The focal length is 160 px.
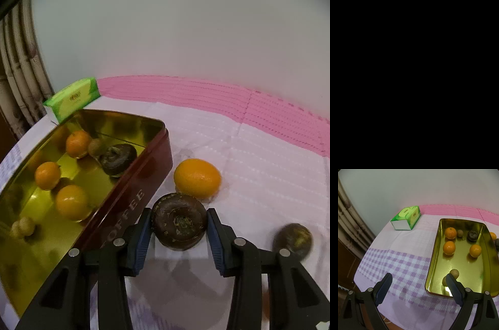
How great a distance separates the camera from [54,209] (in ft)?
0.532

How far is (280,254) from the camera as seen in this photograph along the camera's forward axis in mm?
53

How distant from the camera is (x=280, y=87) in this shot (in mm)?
238

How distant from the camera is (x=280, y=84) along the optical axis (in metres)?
0.233

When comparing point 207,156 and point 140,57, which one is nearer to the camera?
point 207,156

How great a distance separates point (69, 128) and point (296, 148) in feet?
1.142

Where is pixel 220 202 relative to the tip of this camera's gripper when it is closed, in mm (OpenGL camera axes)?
(38, 7, -10)

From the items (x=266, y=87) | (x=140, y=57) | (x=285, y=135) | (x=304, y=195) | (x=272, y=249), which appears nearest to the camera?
(x=272, y=249)

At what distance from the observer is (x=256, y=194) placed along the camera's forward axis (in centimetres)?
13.5

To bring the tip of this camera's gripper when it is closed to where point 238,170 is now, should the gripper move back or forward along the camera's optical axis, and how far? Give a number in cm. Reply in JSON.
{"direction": "forward", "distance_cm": 3.1}

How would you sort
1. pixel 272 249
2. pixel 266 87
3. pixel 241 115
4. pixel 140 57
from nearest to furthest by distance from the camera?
pixel 272 249 < pixel 241 115 < pixel 266 87 < pixel 140 57

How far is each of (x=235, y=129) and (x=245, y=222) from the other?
13.7 cm

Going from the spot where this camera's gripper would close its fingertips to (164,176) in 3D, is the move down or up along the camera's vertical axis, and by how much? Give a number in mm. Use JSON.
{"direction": "up", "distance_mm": 30}

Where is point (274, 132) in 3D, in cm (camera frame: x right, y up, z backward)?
(16.3, 5.2, -19.2)

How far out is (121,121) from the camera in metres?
0.182

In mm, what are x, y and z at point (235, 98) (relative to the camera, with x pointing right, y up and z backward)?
(134, 133, -265)

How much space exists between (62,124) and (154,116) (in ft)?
0.502

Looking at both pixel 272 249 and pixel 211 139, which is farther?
pixel 211 139

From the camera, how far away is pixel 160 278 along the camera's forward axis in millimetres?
101

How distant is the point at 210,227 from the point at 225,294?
0.061 metres

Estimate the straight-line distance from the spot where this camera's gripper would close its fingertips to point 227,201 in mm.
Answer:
48

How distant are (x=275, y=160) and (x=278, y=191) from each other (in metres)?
0.047

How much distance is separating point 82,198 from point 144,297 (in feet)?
0.325

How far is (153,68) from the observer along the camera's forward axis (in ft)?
1.275

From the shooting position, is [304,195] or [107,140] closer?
[304,195]

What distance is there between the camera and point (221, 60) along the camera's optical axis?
281mm

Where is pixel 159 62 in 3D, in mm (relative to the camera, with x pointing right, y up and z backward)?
(-21, 284, -365)
